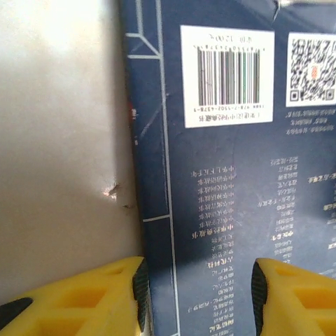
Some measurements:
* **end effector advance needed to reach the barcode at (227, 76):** 20 millimetres
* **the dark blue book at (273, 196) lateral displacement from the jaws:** right 27 millimetres
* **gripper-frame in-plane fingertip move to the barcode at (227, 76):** right 8 millimetres, up 61 millimetres
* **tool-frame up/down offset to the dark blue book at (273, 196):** up 18 millimetres
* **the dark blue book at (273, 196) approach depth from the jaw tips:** 19 millimetres
